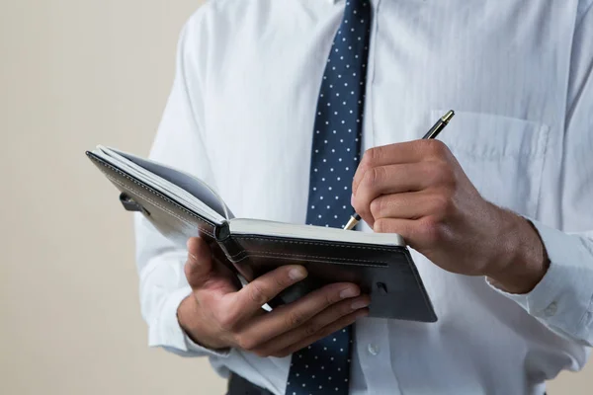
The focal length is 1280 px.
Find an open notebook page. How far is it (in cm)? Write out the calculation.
Location: (310, 232)
Endpoints: (229, 224), (403, 240)
Span in pixels = sqrt((403 - 229)**2 + (240 - 224)**2) = 175 px
Physical span ~ 13.2 cm
Distance = focal length * physical span / span in pixels = 1280 * 13.2 / 175 = 96.5 cm
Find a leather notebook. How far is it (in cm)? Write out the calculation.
Location: (268, 238)
Endpoints: (87, 155), (431, 303)
Span in pixels = sqrt((431 - 87)**2 + (303 - 155)**2) = 374 px
Physical span ~ 30.2 cm
Distance = focal length * physical span / span in pixels = 1280 * 30.2 / 374 = 103.4 cm
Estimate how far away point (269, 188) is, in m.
1.257
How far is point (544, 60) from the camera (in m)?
1.221
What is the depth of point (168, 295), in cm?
131.6
